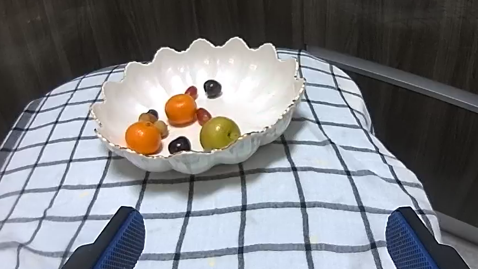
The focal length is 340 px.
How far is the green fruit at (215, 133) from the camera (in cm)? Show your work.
Physical size ≈ 4.7 cm
Endpoints: (199, 139), (238, 127)
Apparent size = √((238 - 199)² + (139 - 127)²) = 41 px
Depth = focal length · physical size / apparent size = 340 · 4.7 / 41 = 39.0 cm
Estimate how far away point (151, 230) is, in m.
0.33
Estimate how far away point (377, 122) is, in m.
0.77
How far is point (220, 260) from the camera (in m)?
0.29
